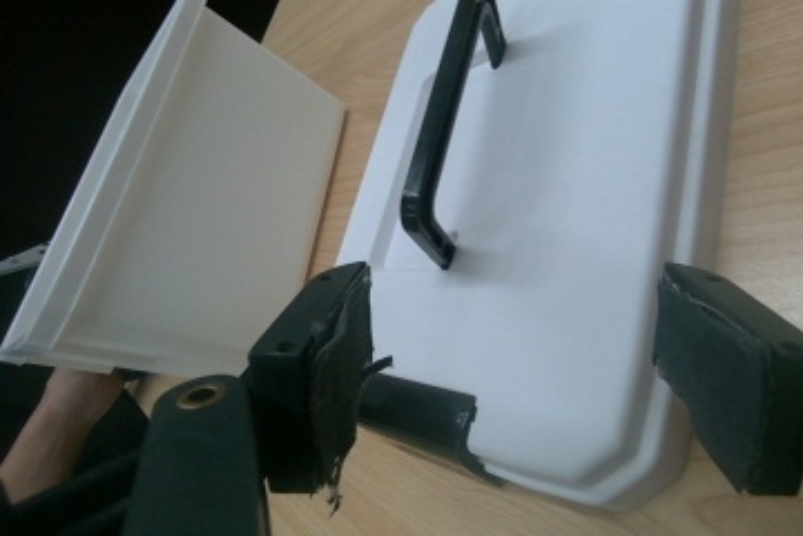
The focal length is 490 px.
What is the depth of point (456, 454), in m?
0.157
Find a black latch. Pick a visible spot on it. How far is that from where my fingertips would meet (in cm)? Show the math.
Where the fingertips would meet: at (510, 295), depth: about 11.2 cm
Black latch: at (418, 407), depth: about 16.8 cm
Forward = object depth - fingertip depth = 16.8 - 11.2 = 5.6 cm
Right of the fingertips: about -2.7 cm
Down from the fingertips: about 4.2 cm
Total distance = sqrt(forward^2 + right^2 + down^2) = sqrt(5.6^2 + (-2.7)^2 + 4.2^2) = 7.5 cm
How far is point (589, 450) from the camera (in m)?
0.128
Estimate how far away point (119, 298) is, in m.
0.247
